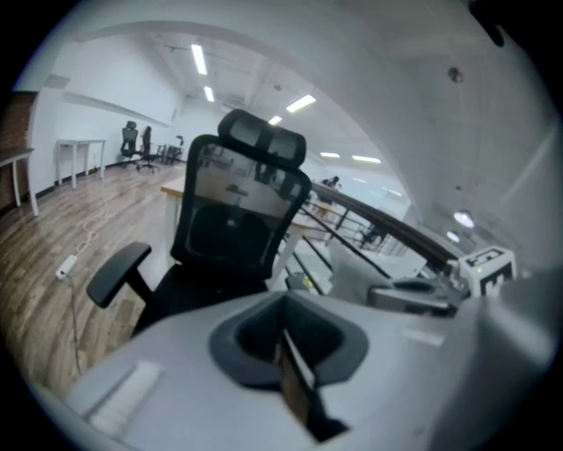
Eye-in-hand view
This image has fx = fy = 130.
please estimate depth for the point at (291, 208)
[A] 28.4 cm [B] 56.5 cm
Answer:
[B]
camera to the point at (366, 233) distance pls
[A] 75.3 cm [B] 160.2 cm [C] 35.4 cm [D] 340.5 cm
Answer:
[D]
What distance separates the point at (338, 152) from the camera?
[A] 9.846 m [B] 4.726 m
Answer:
[B]
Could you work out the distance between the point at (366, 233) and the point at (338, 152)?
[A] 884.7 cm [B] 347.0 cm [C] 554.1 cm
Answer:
[B]
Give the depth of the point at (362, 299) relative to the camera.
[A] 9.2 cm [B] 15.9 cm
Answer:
[B]
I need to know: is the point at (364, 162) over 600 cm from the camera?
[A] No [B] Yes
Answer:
[A]
